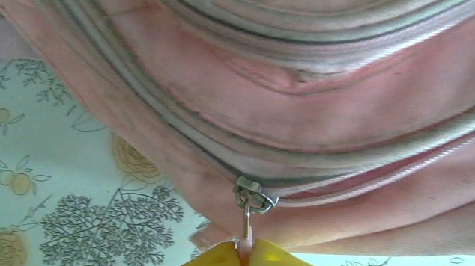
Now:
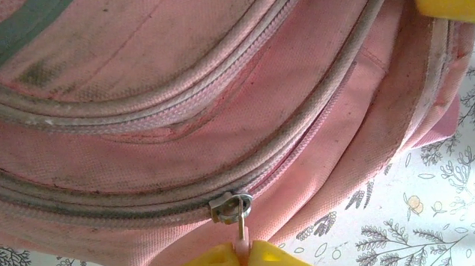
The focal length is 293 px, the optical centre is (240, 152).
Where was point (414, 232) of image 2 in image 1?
out of view
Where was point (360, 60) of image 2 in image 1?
out of view
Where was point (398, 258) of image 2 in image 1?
out of view
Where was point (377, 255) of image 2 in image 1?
out of view
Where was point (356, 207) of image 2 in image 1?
out of view
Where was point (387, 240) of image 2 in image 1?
out of view
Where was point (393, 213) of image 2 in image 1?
out of view
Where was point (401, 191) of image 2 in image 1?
out of view
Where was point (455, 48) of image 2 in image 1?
out of view
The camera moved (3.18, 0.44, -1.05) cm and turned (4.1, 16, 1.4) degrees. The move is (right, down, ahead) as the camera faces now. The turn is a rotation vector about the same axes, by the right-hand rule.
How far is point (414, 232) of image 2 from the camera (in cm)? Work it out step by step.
Same point in image 1: out of view, so can't triangulate
Depth ~ 20.0 cm
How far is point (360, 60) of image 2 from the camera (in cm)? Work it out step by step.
Same point in image 1: out of view, so can't triangulate
Depth ~ 13.3 cm
